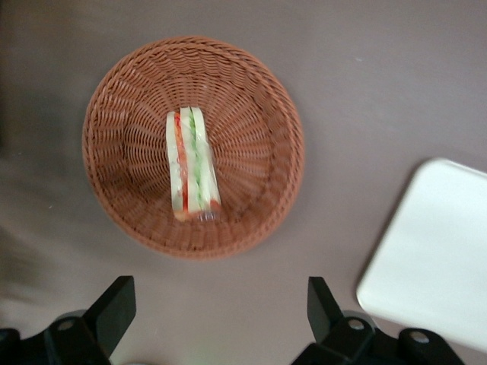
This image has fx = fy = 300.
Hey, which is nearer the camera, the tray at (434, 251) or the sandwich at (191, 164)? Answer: The sandwich.
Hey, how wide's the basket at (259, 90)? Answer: 28.9 centimetres.
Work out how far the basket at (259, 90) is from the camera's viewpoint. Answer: 37.6 centimetres.
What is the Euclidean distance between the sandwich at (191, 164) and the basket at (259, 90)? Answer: 12.8 centimetres.
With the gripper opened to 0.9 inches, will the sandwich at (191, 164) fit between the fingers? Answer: No.
